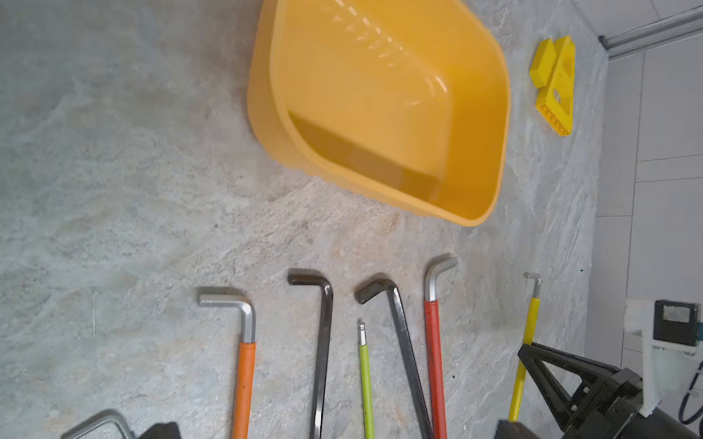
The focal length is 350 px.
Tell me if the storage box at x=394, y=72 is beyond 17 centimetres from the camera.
Yes

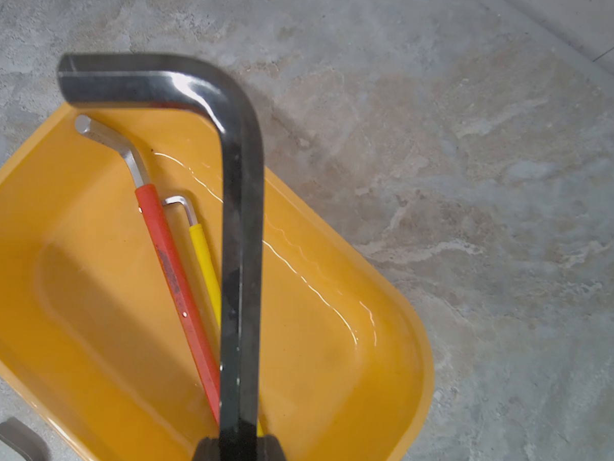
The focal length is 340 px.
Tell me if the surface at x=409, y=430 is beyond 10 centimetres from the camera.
Yes

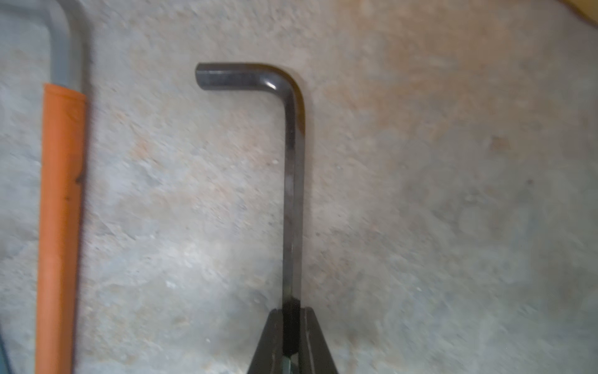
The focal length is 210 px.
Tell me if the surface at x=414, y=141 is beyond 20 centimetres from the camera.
No

